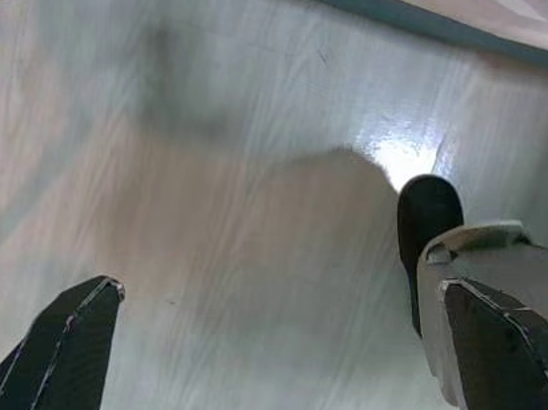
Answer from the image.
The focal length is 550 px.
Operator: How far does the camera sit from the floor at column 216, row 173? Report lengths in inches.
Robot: Around 25.0 in.
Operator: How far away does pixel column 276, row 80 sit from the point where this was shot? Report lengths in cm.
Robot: 61.5 cm, roughly.
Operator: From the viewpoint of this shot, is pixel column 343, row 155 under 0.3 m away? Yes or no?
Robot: No.
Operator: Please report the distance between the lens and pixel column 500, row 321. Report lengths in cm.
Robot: Somewhere near 9.3 cm.
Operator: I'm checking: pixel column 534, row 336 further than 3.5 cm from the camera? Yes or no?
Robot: Yes.
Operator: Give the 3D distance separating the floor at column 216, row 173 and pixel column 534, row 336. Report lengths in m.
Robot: About 0.563 m apart.
